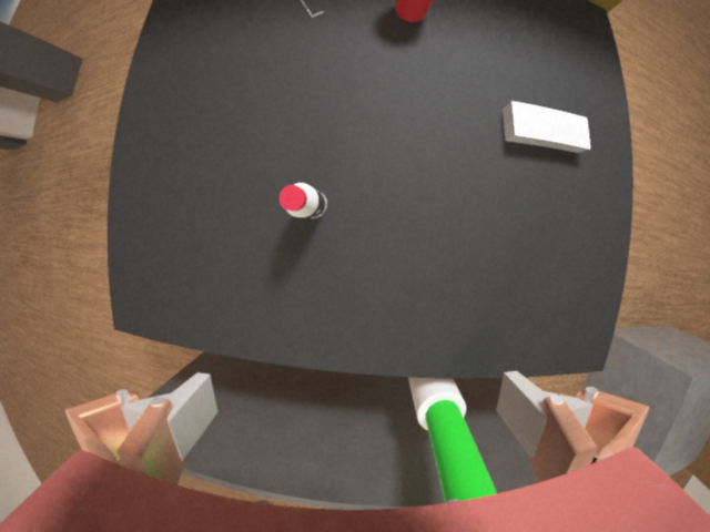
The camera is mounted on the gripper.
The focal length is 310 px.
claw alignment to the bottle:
Left 7 cm, then up 9 cm
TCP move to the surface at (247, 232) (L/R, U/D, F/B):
Left 18 cm, then up 5 cm, then forward 39 cm
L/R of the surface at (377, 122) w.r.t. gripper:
Right
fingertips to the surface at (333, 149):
42 cm
